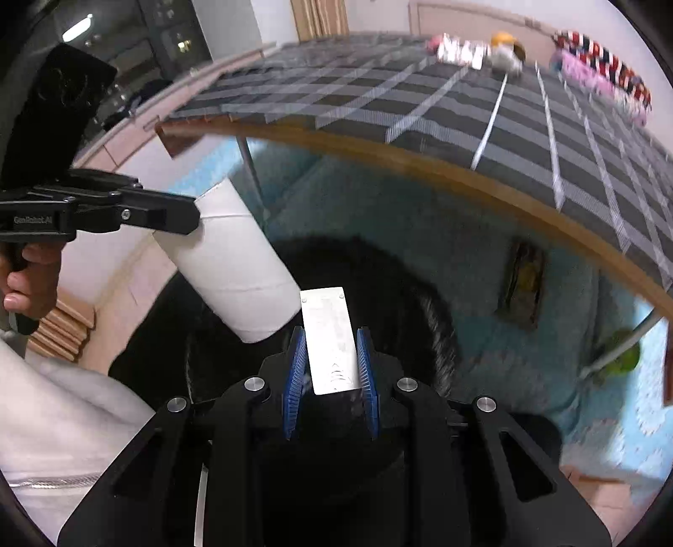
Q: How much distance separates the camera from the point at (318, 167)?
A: 56.3 centimeters.
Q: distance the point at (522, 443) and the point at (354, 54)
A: 41.8 centimeters.
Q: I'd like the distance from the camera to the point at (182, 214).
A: 11.1 centimeters.
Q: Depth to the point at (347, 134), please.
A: 13.6 centimeters.
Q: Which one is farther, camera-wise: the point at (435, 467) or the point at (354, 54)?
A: The point at (354, 54).
